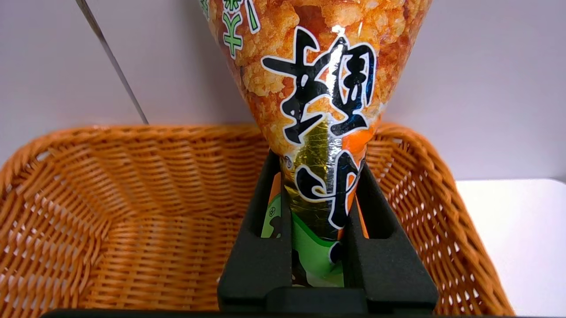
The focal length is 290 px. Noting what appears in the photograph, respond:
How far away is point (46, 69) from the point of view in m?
0.177

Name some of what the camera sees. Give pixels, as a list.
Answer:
- bag [319, 88]

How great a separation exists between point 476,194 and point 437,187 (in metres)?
0.134

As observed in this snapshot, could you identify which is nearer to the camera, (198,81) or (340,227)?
(340,227)

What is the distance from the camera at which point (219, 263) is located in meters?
0.230

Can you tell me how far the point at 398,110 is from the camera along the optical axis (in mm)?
215

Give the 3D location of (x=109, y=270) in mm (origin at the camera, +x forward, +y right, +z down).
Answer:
(225, -139, 85)

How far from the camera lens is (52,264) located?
0.649 feet

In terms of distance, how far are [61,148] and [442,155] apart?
0.310 metres

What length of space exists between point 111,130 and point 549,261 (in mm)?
371

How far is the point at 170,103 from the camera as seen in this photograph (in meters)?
0.200

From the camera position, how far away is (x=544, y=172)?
29.2cm

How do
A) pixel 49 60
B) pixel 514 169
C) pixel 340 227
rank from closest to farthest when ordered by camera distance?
1. pixel 340 227
2. pixel 49 60
3. pixel 514 169

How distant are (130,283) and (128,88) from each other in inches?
5.73

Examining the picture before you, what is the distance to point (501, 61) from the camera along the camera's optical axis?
185 mm

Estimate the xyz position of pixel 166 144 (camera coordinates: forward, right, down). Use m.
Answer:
(0.208, -0.086, -0.014)

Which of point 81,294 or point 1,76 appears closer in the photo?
point 1,76

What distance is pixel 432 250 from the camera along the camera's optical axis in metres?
0.181
